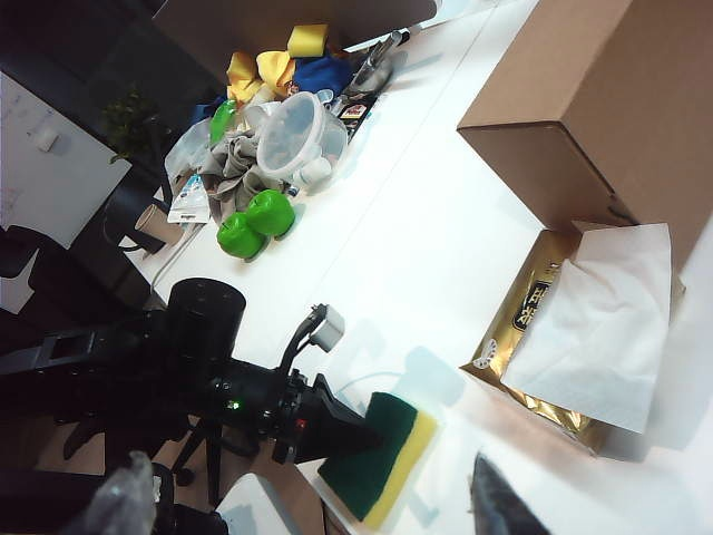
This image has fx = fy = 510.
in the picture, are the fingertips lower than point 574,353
Yes.
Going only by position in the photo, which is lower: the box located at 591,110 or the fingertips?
In the photo, the fingertips appear lower than the box located at 591,110.
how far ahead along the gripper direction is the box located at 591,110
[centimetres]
Roughly 23.3 cm ahead of the tips.
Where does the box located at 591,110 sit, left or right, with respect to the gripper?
For the box located at 591,110, it's right.
